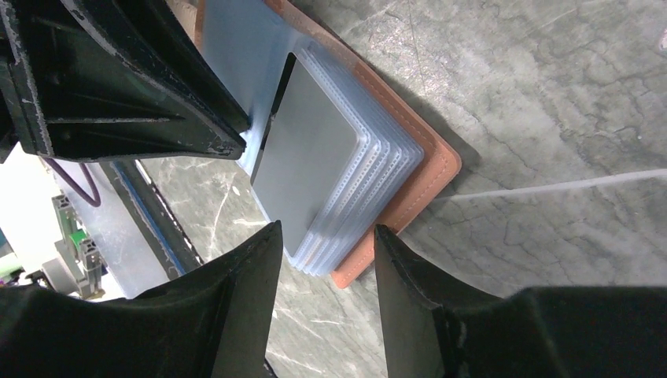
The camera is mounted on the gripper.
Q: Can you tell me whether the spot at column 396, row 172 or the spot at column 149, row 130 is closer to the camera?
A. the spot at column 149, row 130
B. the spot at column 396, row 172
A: B
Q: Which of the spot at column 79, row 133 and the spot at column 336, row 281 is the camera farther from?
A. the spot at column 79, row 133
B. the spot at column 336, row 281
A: B
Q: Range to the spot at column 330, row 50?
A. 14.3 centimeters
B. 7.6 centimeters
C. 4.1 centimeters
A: A
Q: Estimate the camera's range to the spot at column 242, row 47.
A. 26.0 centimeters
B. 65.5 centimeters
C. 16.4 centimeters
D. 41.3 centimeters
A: C
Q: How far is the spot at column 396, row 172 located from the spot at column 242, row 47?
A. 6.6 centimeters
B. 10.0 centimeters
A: B
